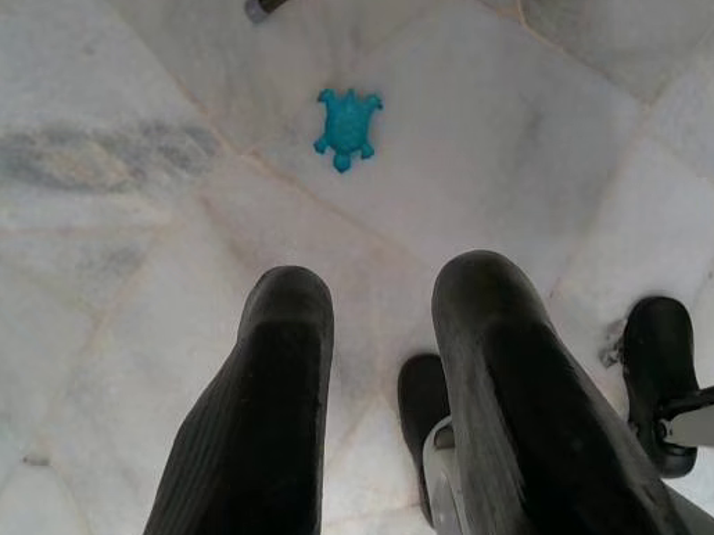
The estimated depth of the pale tiled floor @ (64, 155) from the camera is 0.64 m.
The depth of the small blue turtle toy @ (347, 126) is 0.62 m.
The direct distance between the pale tiled floor @ (64, 155) and the small blue turtle toy @ (347, 126) works out to 0.33 m.
The estimated depth of the spot at (183, 39) from the camera is 0.64 m.
As far as I can tell, the spot at (440, 81) is 0.63 m from the camera.
From the lens, the spot at (200, 329) is about 0.64 m away.
